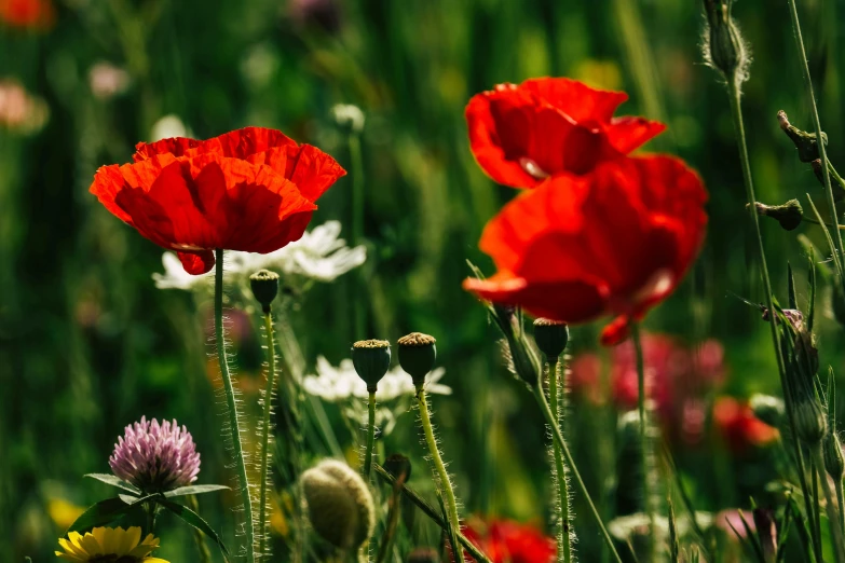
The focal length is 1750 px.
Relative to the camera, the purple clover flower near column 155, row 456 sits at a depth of 19.2 inches.
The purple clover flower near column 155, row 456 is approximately 1.0 inches in width.
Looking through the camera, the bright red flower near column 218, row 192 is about 18.4 inches away.
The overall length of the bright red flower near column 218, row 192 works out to 2.7 inches.
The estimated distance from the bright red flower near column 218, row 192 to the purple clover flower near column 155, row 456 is 3.1 inches.
